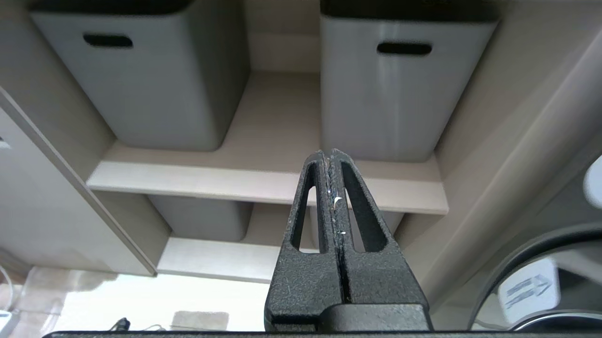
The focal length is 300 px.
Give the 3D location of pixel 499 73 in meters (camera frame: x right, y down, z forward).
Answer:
(0.264, -0.129, 0.403)

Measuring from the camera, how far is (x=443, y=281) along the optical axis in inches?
25.31

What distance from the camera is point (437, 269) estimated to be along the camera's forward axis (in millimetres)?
625

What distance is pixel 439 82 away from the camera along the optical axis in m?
0.459

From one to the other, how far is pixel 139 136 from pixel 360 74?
44.8cm

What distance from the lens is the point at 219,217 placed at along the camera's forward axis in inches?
31.98

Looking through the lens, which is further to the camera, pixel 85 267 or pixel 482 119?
pixel 85 267

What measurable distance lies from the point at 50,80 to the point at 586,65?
0.707 m

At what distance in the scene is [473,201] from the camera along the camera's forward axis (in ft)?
1.535

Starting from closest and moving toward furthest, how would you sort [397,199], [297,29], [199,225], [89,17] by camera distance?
[89,17]
[397,199]
[297,29]
[199,225]

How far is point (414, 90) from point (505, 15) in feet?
0.471

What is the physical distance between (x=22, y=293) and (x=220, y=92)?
0.843 meters

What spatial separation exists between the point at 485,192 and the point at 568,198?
6.35 inches

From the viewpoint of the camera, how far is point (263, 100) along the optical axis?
753 millimetres

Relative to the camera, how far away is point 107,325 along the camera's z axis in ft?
2.655

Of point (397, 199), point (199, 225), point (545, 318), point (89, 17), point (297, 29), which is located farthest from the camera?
point (199, 225)

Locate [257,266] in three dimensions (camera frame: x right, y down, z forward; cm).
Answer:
(-13.0, 28.2, 88.1)

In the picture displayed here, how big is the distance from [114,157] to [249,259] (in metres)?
0.459

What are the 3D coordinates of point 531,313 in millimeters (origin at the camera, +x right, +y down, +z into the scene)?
(230, 145, 301)

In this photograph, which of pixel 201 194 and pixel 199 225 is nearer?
pixel 201 194

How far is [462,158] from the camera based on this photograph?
506mm

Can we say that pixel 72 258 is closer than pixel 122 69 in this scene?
No

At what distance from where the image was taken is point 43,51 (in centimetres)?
47.2
